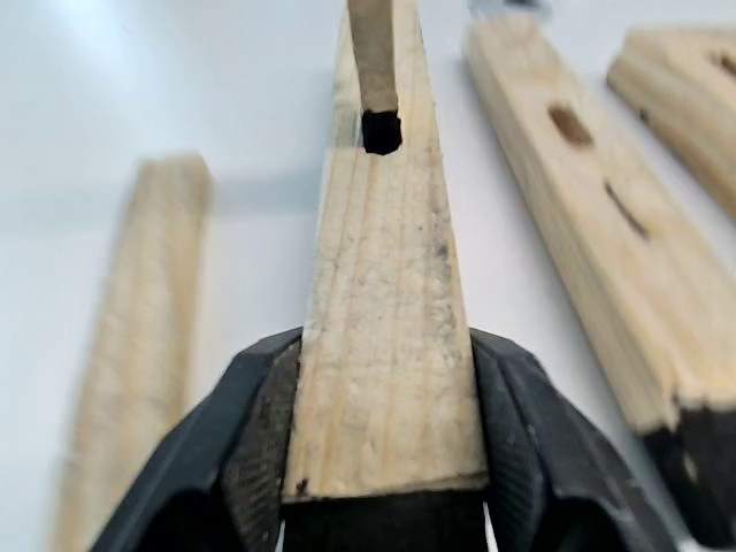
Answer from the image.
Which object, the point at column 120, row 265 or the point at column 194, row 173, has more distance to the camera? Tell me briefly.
I think the point at column 194, row 173.
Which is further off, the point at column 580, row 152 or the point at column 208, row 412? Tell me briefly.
The more distant is the point at column 580, row 152.
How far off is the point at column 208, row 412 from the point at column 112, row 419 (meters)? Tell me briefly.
Somewhere around 0.055 meters.
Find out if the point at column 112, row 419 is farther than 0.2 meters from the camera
no
